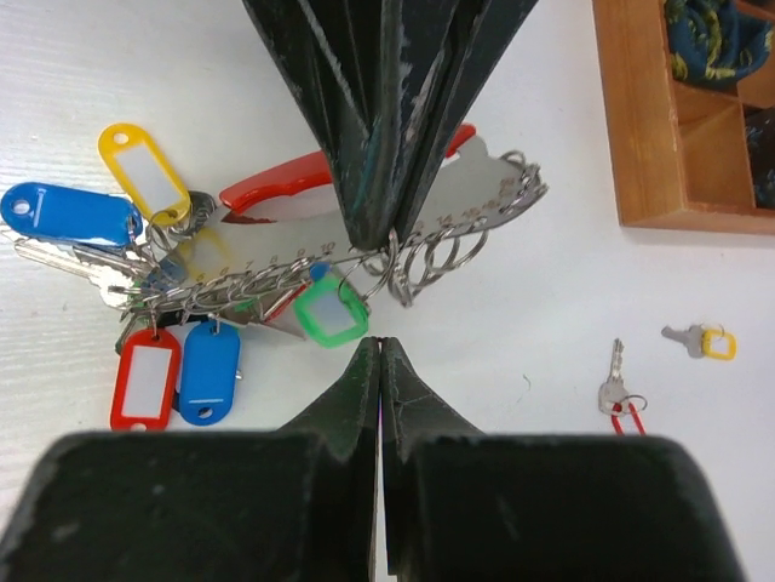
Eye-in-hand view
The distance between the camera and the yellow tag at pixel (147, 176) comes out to 203 mm.
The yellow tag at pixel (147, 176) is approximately 22 mm in width.
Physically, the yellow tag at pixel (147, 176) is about 50 mm in length.
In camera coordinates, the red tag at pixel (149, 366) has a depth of 192 mm.
